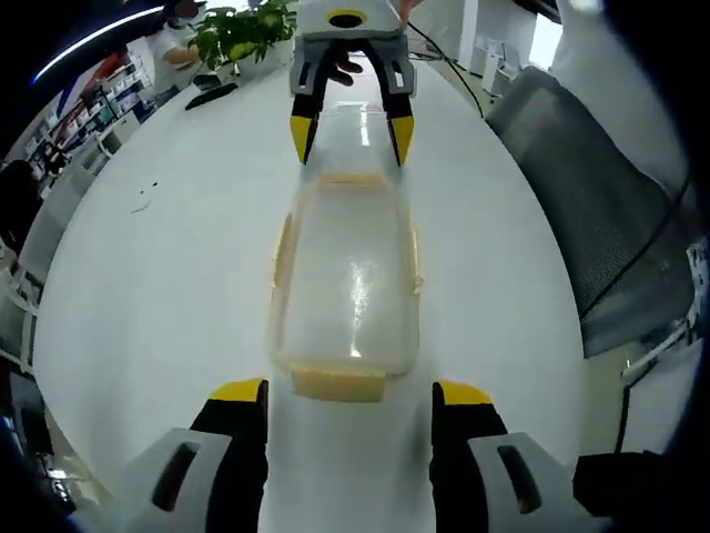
1. Where along the depth axis is the spot at (x=364, y=390), counting from the camera?
The spot at (x=364, y=390) sits about 5.9 inches away.
2. From the viewpoint of this shot, is the spot at (x=478, y=223) under 20 inches away? Reply YES or NO.
YES
3. Of the spot at (x=281, y=440) and the spot at (x=498, y=345), which is a longer way from the camera?
the spot at (x=498, y=345)
4. I wonder if the spot at (x=189, y=156) is further away from the camera than the spot at (x=277, y=345). Reply YES or NO.
YES
